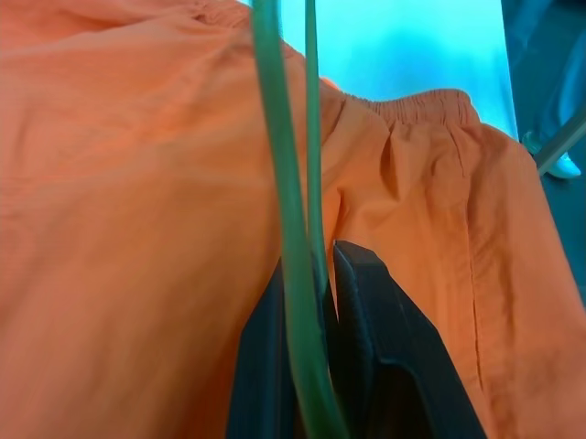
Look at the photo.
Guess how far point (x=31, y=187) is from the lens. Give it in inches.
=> 5.1 in
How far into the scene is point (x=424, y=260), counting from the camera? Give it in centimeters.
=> 12.8 cm
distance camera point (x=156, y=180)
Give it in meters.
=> 0.128 m
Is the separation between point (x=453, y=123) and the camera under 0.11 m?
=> No
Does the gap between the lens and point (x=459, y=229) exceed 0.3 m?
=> No
